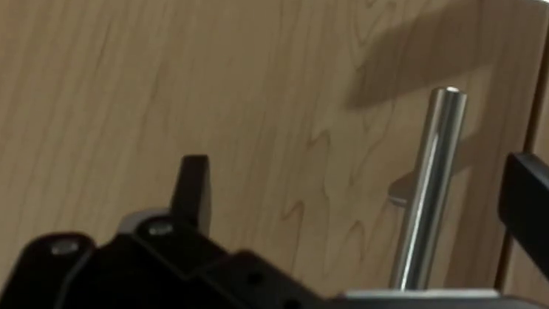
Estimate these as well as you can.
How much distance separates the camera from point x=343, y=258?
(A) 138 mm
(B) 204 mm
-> B
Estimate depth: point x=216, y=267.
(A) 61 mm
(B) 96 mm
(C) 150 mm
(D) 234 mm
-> B
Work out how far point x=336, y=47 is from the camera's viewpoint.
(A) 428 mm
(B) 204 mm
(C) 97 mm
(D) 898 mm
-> B
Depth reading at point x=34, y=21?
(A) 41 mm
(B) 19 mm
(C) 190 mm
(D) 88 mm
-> C
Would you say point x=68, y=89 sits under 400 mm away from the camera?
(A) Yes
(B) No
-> A
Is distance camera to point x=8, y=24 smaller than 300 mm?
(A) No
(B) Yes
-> B
